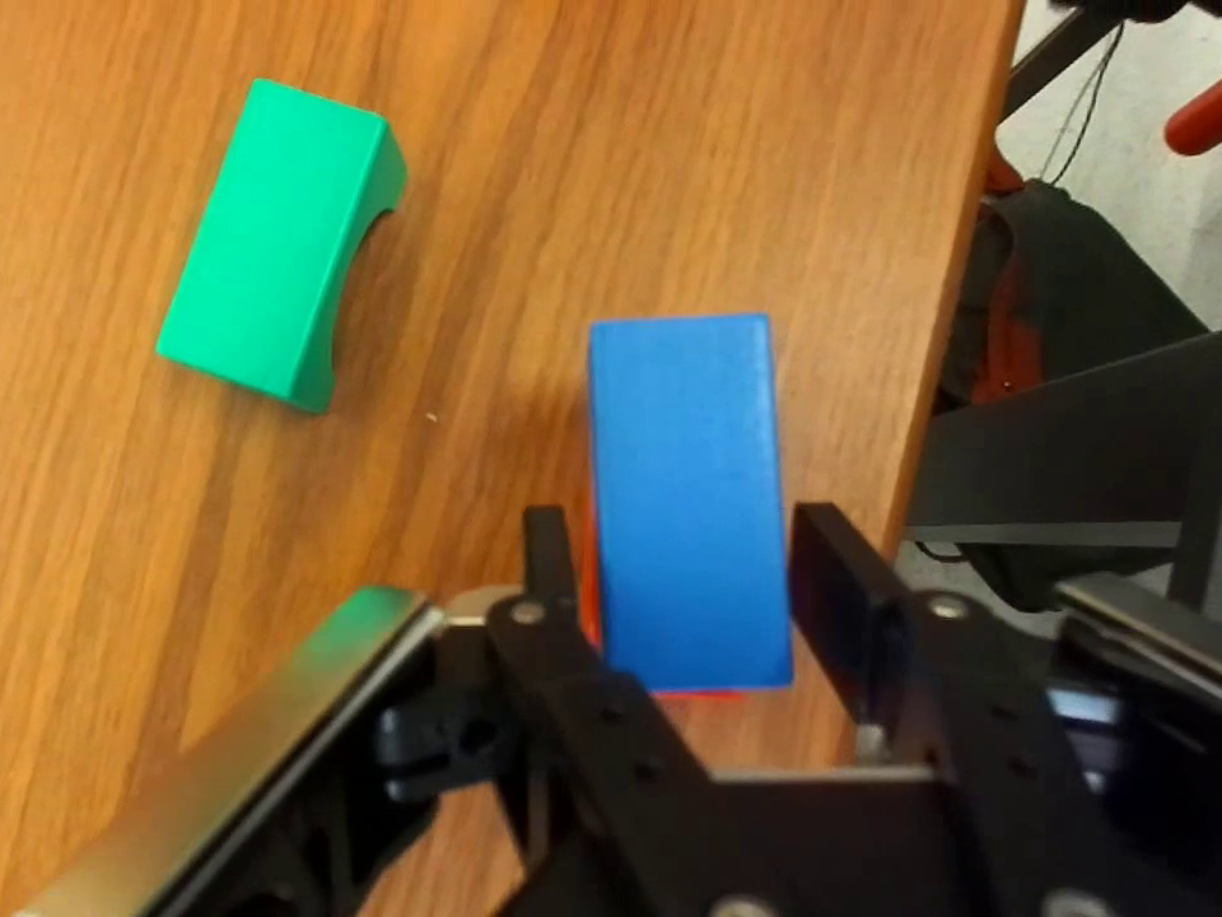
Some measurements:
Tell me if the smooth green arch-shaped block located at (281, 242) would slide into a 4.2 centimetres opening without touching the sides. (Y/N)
Y
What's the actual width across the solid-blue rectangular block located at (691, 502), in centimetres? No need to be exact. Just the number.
3
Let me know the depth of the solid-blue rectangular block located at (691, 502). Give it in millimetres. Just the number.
153
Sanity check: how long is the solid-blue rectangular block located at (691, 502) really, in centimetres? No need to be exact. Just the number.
6
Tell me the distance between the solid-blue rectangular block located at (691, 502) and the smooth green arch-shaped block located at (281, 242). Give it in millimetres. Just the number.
99
